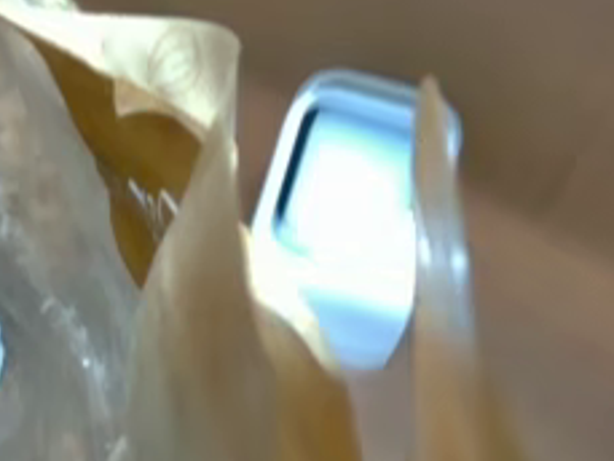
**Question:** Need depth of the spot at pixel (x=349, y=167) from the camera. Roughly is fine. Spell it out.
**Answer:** Forty-five centimetres

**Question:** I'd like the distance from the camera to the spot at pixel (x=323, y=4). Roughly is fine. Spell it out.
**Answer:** Fifty-one centimetres

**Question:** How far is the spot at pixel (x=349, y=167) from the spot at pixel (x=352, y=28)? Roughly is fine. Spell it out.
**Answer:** Eleven centimetres

